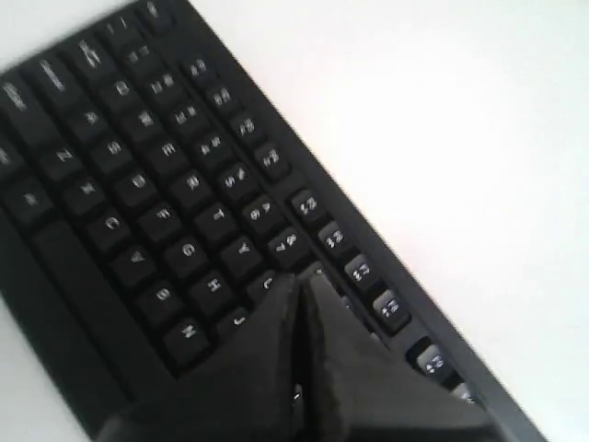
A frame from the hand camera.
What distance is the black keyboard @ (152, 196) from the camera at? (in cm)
19.8
